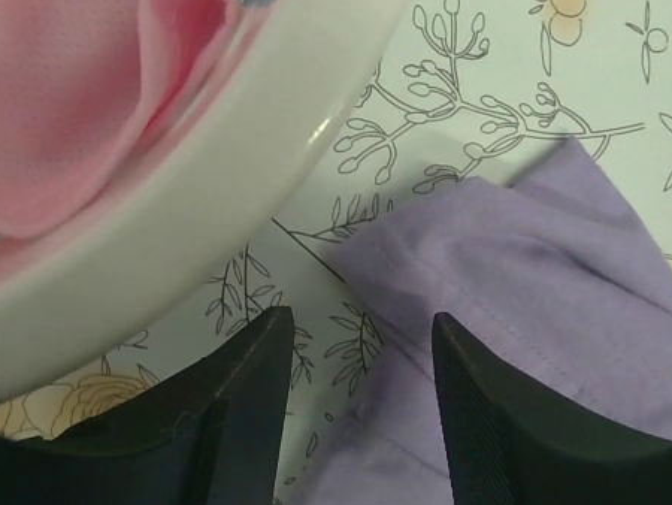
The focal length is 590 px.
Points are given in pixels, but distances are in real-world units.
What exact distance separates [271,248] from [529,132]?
2.97 inches

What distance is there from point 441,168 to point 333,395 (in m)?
0.067

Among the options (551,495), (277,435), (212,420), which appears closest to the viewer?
(551,495)

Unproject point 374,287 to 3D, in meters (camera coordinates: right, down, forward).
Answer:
(0.010, 0.009, 0.153)

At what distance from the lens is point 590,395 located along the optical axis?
0.162 metres

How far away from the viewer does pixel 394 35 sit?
5.73 inches

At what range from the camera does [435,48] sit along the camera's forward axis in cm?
14.7

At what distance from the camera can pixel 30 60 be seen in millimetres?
87

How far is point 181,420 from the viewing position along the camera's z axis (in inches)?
3.13

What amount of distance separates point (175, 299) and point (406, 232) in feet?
0.309

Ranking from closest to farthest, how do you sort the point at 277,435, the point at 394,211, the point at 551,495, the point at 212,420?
the point at 551,495, the point at 212,420, the point at 277,435, the point at 394,211

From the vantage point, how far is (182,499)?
0.208ft

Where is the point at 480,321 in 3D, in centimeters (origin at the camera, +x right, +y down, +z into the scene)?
(3.9, 1.9, 15.6)

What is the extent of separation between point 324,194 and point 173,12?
0.073 m

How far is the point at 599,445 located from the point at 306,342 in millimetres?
98

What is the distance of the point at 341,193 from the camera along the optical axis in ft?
0.493

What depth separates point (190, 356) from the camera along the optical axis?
0.497 feet

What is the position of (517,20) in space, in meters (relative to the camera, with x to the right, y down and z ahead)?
(0.047, -0.060, 0.149)

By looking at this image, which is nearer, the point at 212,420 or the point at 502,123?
the point at 212,420

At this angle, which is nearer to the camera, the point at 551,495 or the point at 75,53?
the point at 551,495

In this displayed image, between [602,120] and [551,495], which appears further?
[602,120]

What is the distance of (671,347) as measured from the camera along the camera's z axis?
0.533 feet
